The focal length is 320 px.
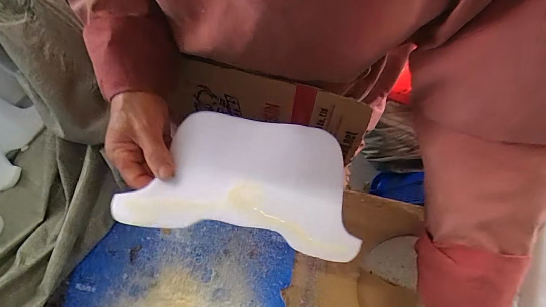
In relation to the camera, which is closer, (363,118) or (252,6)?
(252,6)

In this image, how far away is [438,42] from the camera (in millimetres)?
275

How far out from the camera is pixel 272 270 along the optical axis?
1.467ft

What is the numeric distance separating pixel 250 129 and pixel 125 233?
25.2 centimetres

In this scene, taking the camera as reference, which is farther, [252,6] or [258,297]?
[258,297]

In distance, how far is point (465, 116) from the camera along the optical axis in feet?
0.955

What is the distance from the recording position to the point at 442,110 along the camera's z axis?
313mm

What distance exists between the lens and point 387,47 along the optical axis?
291 millimetres

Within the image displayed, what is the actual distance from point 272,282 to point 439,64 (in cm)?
33.8

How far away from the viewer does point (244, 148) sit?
0.357 m

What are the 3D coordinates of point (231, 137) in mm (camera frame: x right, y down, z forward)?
(-47, -19, 360)

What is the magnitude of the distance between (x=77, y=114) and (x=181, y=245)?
0.225m

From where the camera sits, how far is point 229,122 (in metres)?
0.365

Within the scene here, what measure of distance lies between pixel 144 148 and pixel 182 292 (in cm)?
21.8

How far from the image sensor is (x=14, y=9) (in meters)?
0.439

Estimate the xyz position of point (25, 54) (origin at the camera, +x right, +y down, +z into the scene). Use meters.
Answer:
(-0.307, -0.123, 0.396)

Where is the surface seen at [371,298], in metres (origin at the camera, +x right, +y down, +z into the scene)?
(0.135, 0.200, 0.440)

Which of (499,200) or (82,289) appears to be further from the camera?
(82,289)

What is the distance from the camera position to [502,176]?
0.295 meters

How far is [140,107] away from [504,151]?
1.185 ft

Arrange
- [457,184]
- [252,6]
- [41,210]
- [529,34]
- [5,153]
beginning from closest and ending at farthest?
[529,34]
[252,6]
[457,184]
[41,210]
[5,153]

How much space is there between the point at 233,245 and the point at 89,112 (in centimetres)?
26.9

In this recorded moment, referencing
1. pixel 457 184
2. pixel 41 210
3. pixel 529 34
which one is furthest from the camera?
pixel 41 210
